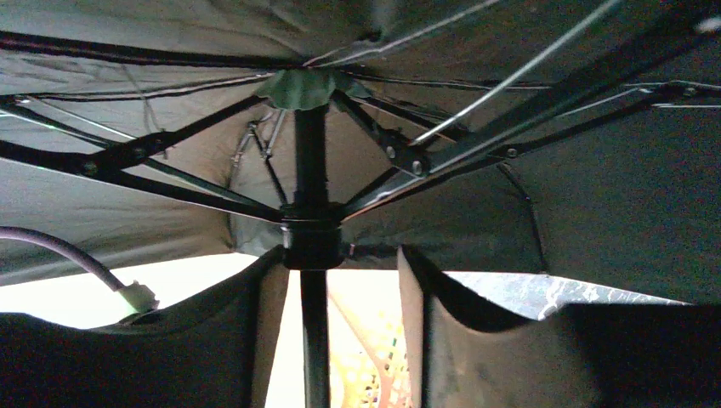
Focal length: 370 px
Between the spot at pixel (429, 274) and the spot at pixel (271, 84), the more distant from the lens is the spot at pixel (271, 84).
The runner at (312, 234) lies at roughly 145 millimetres from the camera.
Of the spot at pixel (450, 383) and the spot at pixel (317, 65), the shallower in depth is the spot at pixel (450, 383).
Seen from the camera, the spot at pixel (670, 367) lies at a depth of 31 millimetres.
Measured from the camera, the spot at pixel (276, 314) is 135 millimetres away.
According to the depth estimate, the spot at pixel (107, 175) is 131 millimetres from the camera.
